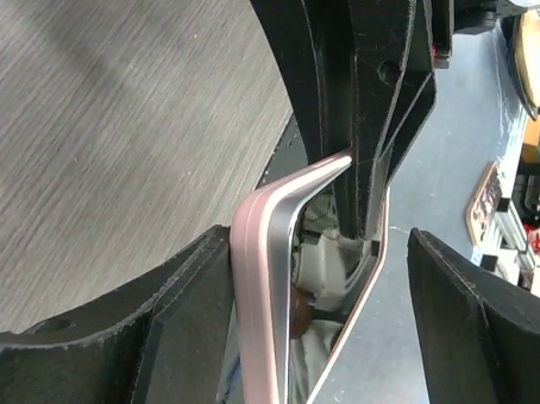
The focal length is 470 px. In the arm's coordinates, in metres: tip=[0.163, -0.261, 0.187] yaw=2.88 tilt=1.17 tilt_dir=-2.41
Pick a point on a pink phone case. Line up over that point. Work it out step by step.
Pink phone case: at (252, 216)
Spot straight below the gripper: (72, 208)
Gap right in the image ≈ -0.028 m, after correcting for the viewing angle (in raw pixels, the point is right of the landing spot)
Gap up in the image ≈ 0.006 m
Image right, in the arm's axes = (cos(yaw), sin(yaw)) = (cos(2.88), sin(2.88)) = (-0.966, 0.259)
Image up, in the arm's axes = (-sin(yaw), cos(yaw)) = (-0.259, -0.966)
Move = gap right × image right + gap up × image up = -0.028 × (-0.966, 0.259) + 0.006 × (-0.259, -0.966) = (0.025, -0.013) m
Goal = tip + move = (0.163, -0.261) + (0.025, -0.013) = (0.188, -0.274) m
Distance to move = √(0.025² + (-0.013)²) = 0.028 m
Already lined up (within 0.02 m)? 0.028 ≥ 0.02, so no
